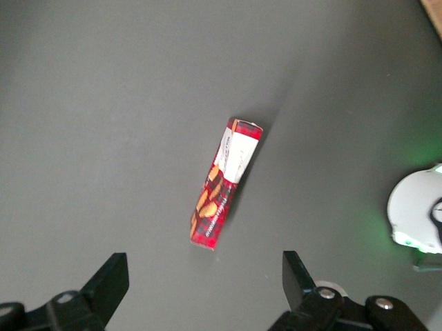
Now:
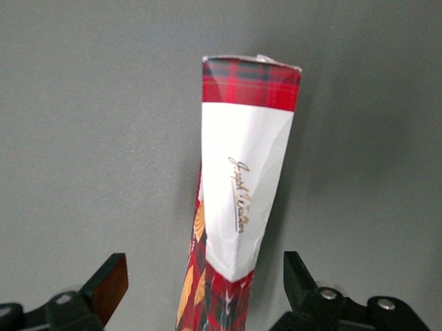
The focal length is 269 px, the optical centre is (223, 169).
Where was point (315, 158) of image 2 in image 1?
[264, 158]
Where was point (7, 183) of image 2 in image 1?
[126, 140]
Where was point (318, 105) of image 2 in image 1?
[269, 136]
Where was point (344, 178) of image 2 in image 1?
[274, 169]
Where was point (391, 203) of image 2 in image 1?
[291, 183]
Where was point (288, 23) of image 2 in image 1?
[264, 101]
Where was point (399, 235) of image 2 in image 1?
[292, 198]
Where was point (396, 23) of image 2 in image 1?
[304, 111]
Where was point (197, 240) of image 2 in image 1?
[211, 180]
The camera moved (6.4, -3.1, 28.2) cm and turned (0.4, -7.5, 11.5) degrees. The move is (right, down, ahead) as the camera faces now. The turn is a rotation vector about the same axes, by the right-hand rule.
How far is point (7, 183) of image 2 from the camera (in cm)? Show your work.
Match in image 1: (126, 140)
Lens distortion: small
Without the rotation = (126, 140) rotated by (-0.4, 7.5, -11.5) degrees = (161, 159)
Parallax in x = 161 - 7 = 154 px
Pixels from centre = 161 - 223 = -62 px
Depth = (focal length × move right - pixels from centre × move ahead) / parallax = (269 × 6.4 - (-62) × 28.2) / 154 = (1721.6 - (-1748.4)) / 154 = 3470 / 154 = 22.5 cm
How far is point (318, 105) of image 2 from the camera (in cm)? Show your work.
Match in image 1: (269, 136)
Lens distortion: small
Without the rotation = (269, 136) rotated by (-0.4, 7.5, -11.5) degrees = (298, 125)
Parallax in x = 298 - 318 = -20 px
Pixels from centre = 298 - 223 = 75 px
Depth = (focal length × move right - pixels from centre × move ahead) / parallax = (269 × 6.4 - 75 × 28.2) / (-20) = (1721.6 - 2115) / (-20) = -393.4 / (-20) = 19.7 cm
